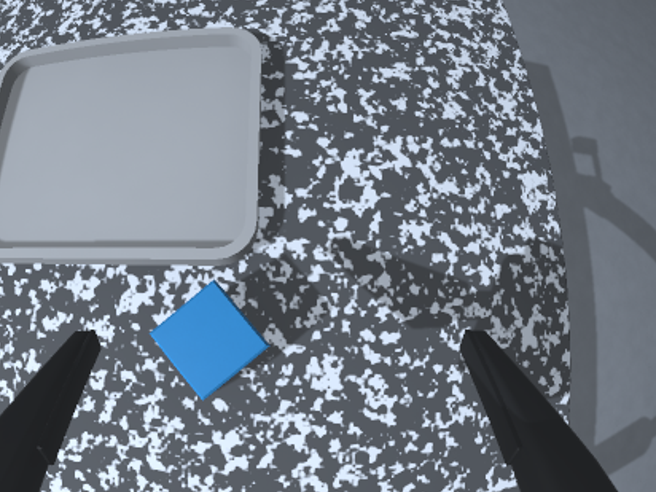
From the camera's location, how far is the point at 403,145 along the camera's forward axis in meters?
0.215

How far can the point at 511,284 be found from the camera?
0.673ft

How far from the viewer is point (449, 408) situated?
18.7 centimetres

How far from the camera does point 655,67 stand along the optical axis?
1.403m

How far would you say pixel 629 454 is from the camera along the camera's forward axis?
3.296 ft

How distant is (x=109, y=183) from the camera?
189mm

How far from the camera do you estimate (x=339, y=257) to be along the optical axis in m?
0.197

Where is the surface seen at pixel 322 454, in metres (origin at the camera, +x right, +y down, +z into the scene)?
(-0.001, 0.093, 0.175)

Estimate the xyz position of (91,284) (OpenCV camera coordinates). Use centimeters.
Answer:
(-11.1, 1.8, 18.0)

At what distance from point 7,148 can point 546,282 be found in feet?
0.993

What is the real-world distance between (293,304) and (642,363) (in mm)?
1392

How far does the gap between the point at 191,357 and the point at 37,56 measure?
0.650 ft

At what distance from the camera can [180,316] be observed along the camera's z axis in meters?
0.151

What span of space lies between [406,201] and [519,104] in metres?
0.104
